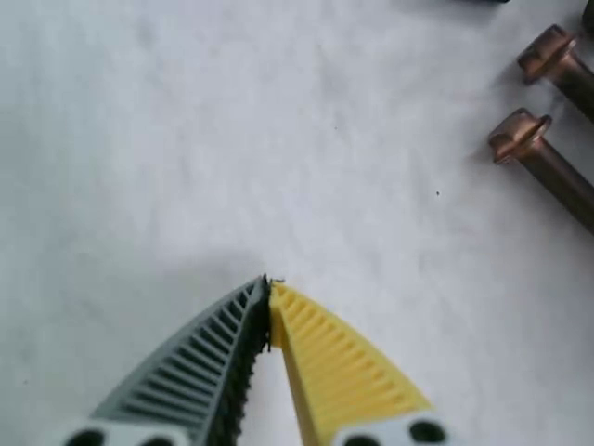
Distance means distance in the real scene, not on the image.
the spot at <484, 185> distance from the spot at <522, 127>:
1.9 centimetres.
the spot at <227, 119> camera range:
13.4 centimetres.
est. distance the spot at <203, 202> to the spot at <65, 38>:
7.0 centimetres.
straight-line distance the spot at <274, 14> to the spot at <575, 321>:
13.3 centimetres.
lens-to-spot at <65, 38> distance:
13.7 centimetres.
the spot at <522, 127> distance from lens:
12.4 centimetres.
